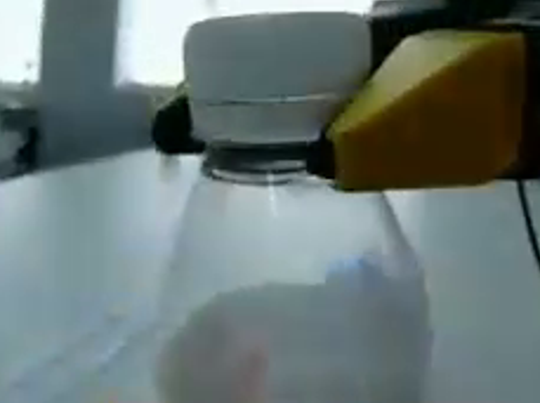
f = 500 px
required jaw opening for the white cap seen at (270, 78): 2 centimetres
longest extent of the white cap seen at (270, 78): 3 centimetres
